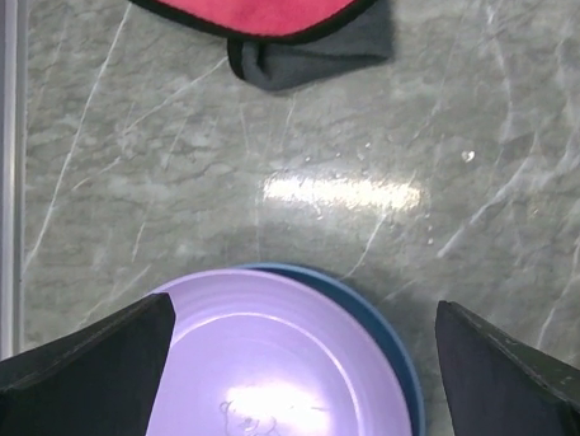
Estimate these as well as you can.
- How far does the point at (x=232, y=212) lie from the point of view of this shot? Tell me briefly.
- It's 0.352 metres away.
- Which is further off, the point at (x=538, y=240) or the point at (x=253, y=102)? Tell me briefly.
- I'd go with the point at (x=253, y=102).
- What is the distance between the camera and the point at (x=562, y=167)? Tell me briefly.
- Looks like 0.299 metres.
